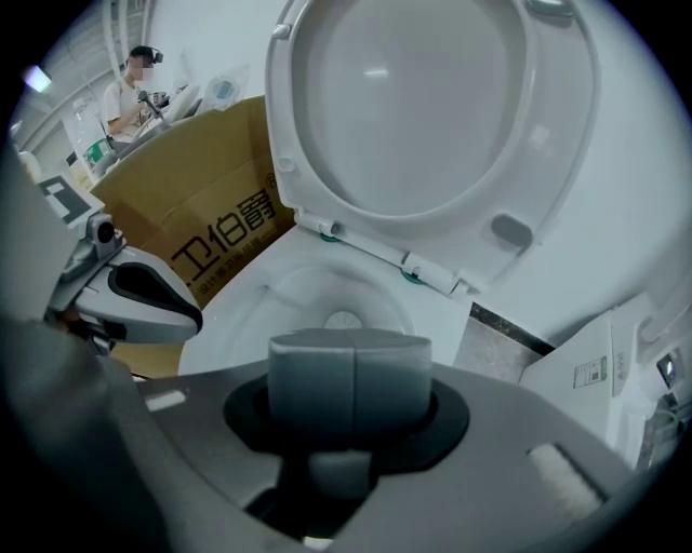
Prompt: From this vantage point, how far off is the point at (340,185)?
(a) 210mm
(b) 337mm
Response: a

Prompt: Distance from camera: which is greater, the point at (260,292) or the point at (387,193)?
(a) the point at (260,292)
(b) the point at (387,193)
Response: a

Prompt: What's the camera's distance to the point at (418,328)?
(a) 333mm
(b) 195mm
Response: b

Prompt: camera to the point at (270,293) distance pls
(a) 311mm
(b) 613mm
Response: a

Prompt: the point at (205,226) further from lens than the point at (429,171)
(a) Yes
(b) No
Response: a

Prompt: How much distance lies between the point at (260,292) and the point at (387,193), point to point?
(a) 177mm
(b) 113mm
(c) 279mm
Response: c

